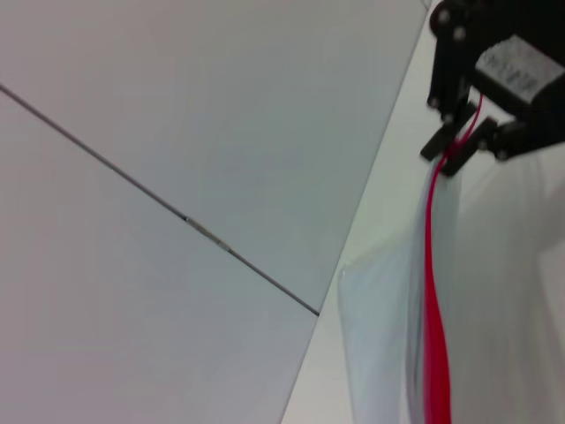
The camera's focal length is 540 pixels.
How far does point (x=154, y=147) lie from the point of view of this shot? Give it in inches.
14.7 inches
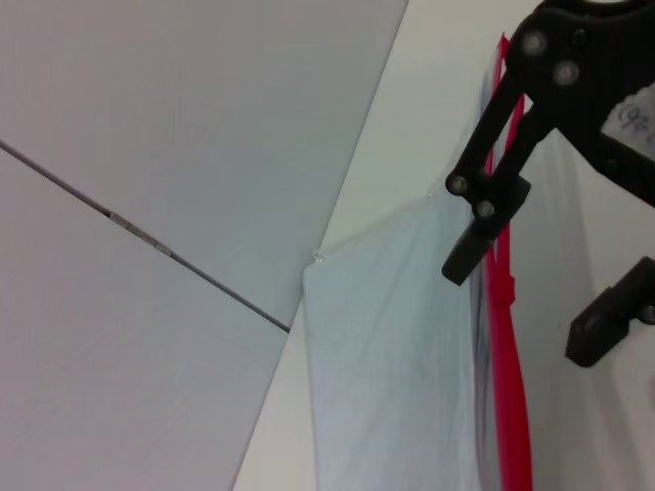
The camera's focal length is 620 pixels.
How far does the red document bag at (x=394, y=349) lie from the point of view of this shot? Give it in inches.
15.2 inches
